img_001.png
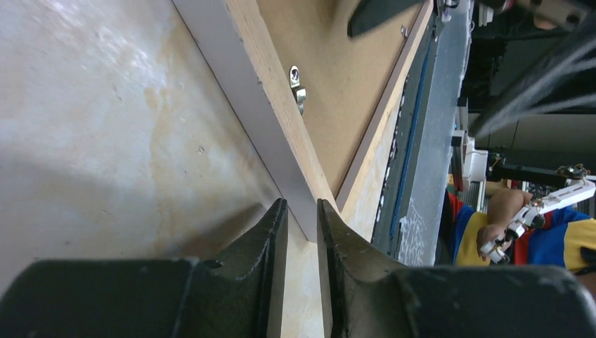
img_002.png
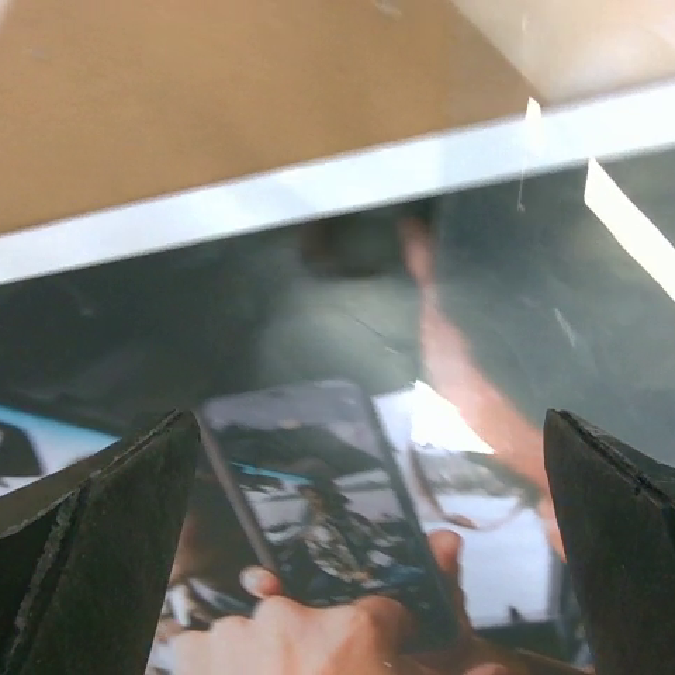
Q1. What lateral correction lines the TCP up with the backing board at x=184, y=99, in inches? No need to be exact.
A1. 2 inches to the left

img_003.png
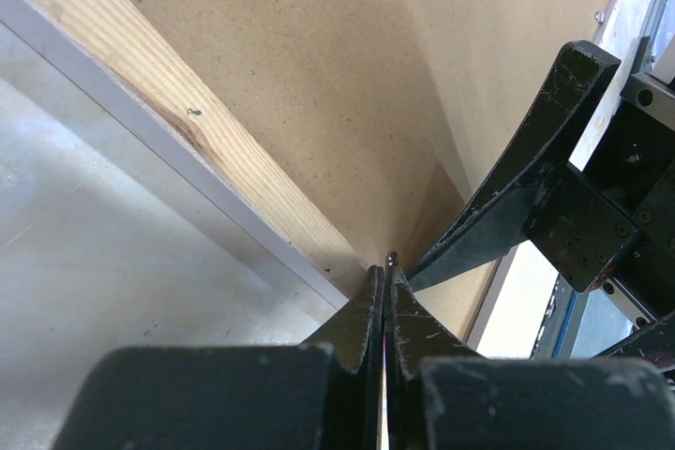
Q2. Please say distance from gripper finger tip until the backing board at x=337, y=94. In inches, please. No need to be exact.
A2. 3 inches

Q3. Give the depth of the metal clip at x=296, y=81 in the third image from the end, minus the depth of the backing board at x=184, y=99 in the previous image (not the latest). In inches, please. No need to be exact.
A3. -1 inch

